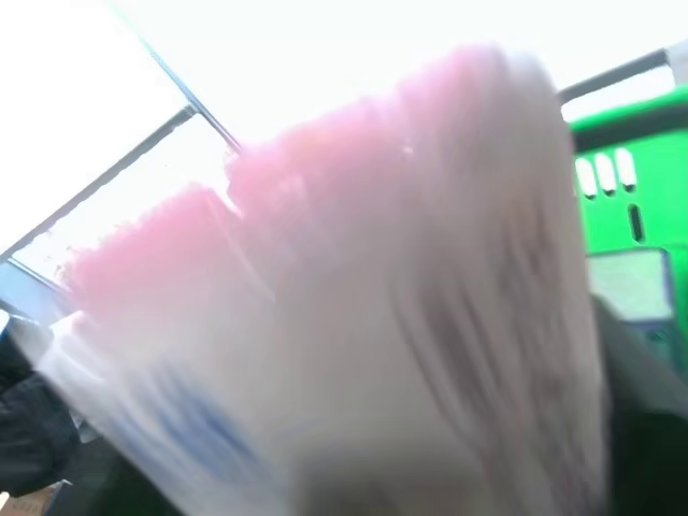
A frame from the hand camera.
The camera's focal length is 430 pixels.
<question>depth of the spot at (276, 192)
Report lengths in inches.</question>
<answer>2.6 in</answer>
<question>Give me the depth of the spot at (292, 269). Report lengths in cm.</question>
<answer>6.5 cm</answer>
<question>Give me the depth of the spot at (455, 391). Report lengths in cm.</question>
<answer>6.9 cm</answer>
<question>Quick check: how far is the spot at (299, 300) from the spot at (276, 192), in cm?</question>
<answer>1.7 cm</answer>
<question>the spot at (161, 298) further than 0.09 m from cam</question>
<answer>No</answer>
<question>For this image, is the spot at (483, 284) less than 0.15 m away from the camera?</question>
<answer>Yes</answer>
